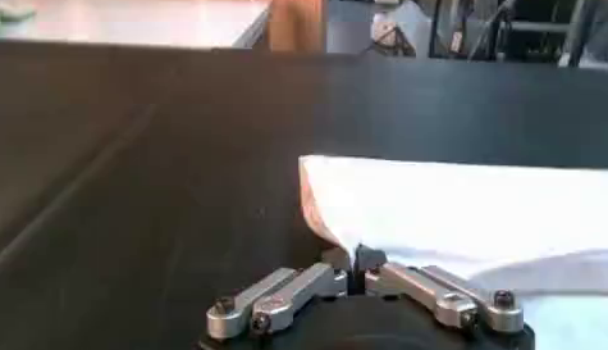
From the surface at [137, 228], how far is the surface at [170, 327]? Best guess: 7.9 cm.
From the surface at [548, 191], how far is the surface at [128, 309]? Best guess: 26.0 cm.
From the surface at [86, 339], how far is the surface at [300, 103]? Best guess: 28.1 cm.
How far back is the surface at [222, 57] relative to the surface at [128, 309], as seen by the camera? Around 33.7 cm deeper.
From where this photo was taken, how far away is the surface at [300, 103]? About 41.8 cm.
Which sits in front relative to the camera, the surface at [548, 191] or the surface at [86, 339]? The surface at [86, 339] is closer.
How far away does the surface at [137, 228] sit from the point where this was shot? Its depth is about 25.8 cm.
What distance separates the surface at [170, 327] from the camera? Roughly 19.8 cm from the viewpoint.
